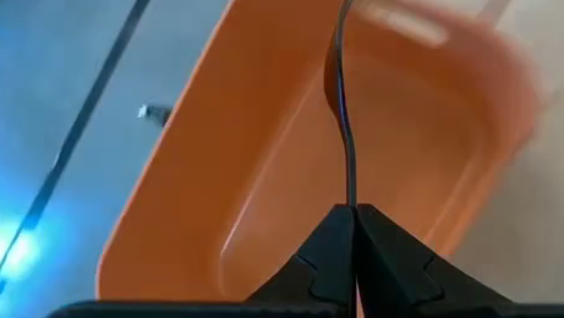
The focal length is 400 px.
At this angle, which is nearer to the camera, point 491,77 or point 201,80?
point 491,77

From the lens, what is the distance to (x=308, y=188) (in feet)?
0.790

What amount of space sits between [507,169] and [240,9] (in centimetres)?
15.4

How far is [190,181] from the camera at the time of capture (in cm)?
22.5

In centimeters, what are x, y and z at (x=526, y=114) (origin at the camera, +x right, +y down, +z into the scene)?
(9.4, -1.7, 14.3)

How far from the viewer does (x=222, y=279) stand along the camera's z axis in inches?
10.01

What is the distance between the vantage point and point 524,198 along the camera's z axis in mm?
188

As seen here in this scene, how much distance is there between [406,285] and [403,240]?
0.70 inches

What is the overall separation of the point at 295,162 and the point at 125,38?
1.588m

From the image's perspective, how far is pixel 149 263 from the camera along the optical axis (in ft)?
0.727

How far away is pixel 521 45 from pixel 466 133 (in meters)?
0.054

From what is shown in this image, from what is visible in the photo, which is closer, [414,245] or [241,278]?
[414,245]

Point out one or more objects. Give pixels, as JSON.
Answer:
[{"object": "thin black fork", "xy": [340, 77]}]

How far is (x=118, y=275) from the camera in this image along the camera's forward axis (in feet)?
0.687

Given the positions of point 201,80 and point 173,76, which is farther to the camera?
point 173,76

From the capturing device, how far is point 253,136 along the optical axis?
0.795 feet

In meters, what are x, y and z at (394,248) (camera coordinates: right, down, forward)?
(0.022, 0.017, 0.075)

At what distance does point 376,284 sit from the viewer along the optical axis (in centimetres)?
7.7
